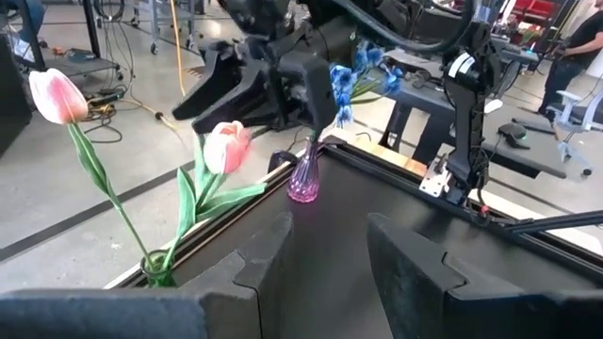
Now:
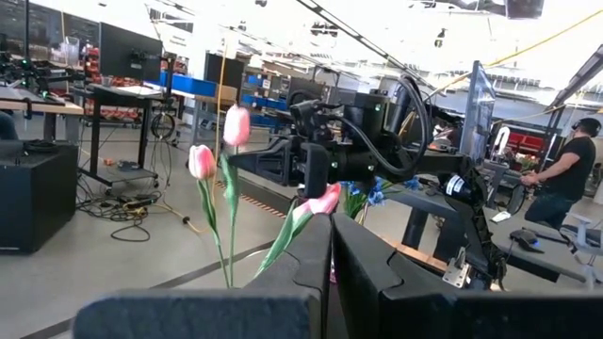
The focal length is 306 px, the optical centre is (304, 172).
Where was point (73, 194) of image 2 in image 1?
[21, 95]
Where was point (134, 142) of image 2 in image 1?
[80, 24]
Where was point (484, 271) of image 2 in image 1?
[464, 180]
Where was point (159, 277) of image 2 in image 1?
[138, 178]
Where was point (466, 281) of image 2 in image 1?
[444, 189]
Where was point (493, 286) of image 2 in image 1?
[470, 196]
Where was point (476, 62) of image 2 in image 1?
out of view
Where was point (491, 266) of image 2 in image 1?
[472, 174]
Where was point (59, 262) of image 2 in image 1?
[28, 170]
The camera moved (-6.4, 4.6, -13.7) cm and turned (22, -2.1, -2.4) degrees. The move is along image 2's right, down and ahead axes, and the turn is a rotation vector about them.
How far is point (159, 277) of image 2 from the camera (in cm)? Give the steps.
In image 1: (138, 178)
Lens distortion: small
Without the rotation = (138, 178) rotated by (-22, 2.1, 2.4) degrees = (137, 294)
Shift in x = 137 - 159 = -22 px
Pixels from centre = 137 - 304 = -167 px
Depth = (focal length * move right - pixels from centre * move ahead) / shift = (306 * (-6.4) - (-167) * (-13.7)) / (-22) = (-1958.4 - 2287.9) / (-22) = -4246.3 / (-22) = 193.0 cm
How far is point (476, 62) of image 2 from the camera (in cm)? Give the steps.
In image 1: out of view, so can't triangulate
Estimated depth ≈ 108.7 cm
